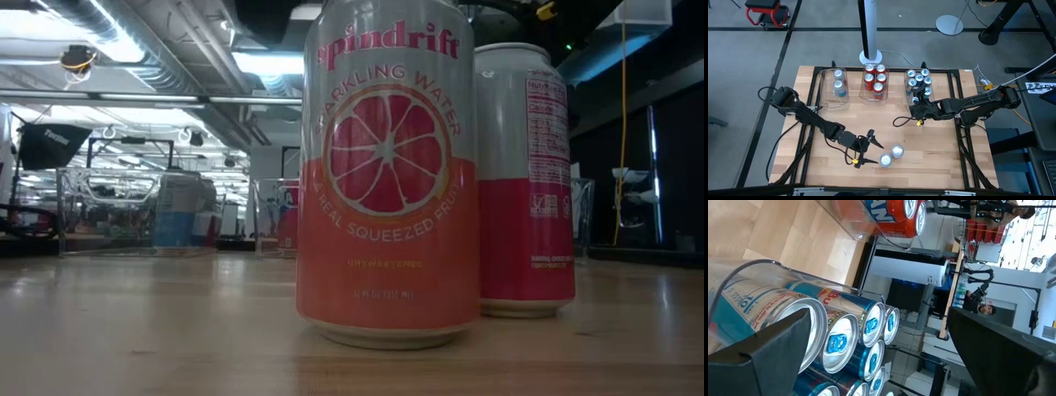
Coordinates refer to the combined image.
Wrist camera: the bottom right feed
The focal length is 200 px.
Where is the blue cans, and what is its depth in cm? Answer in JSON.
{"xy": [848, 335], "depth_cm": 18.3}
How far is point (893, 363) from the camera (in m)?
3.266
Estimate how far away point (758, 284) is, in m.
0.137
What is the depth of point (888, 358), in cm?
307.4
